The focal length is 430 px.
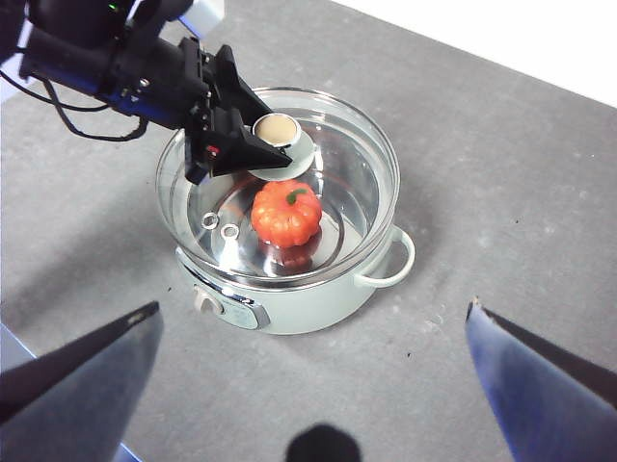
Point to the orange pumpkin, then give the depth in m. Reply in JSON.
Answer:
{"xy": [285, 217], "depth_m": 0.471}

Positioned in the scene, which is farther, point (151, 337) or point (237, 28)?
point (237, 28)

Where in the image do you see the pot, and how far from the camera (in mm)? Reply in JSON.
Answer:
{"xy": [289, 312], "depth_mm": 428}

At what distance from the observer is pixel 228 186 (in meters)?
0.545

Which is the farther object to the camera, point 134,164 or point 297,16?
point 297,16

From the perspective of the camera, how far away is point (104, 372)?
9.6cm

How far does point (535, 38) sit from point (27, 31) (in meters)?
0.672

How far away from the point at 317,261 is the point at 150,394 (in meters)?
0.236

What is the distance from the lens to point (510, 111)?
688 millimetres

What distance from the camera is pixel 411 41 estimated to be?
78.9 centimetres

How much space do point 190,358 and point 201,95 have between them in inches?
11.66

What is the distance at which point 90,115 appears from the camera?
716 millimetres

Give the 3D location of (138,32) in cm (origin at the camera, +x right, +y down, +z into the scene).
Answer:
(-12.8, -14.3, 31.5)

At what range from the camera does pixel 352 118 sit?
47.5 centimetres

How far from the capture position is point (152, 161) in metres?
0.659

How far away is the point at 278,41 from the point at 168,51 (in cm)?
50.2

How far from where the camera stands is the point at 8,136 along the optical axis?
69.8 centimetres

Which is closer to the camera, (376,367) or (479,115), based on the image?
(376,367)

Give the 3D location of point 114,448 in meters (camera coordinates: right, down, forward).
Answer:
(-0.048, 0.052, 0.103)
